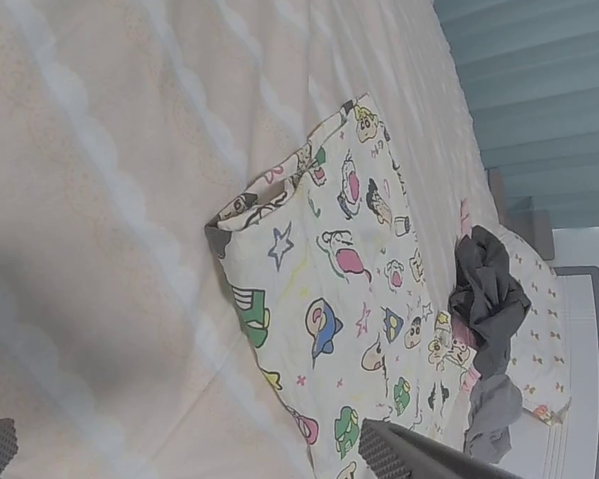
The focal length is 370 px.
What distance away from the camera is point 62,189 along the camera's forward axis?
5.16 inches

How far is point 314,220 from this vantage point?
0.263 m

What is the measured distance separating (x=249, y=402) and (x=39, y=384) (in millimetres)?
134

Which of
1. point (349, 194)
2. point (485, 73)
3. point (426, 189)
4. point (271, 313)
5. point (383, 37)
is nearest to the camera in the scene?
point (271, 313)

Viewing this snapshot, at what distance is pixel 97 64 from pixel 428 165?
589 mm

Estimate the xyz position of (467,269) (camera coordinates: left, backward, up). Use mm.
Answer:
(-346, -757, -58)

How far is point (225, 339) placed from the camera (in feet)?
0.677

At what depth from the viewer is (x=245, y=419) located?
0.217m

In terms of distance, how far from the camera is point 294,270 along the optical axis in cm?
22.3

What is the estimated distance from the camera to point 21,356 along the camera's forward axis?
0.370 feet

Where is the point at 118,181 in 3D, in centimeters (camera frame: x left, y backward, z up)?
(8.2, -15.4, 2.8)

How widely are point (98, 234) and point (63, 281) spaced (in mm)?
27

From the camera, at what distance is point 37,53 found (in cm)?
12.1

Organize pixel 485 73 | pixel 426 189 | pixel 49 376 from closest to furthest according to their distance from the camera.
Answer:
1. pixel 49 376
2. pixel 426 189
3. pixel 485 73

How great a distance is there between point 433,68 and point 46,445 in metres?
0.979

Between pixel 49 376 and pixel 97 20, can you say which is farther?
pixel 97 20

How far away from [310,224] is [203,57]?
12.9cm

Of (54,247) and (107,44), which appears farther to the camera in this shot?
(107,44)

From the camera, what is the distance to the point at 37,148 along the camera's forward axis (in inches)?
4.78

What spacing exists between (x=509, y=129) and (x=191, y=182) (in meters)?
1.779

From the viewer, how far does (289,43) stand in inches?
11.35

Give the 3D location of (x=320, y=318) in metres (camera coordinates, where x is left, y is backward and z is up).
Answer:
(-0.015, -0.250, -0.053)

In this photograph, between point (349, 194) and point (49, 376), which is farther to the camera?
point (349, 194)
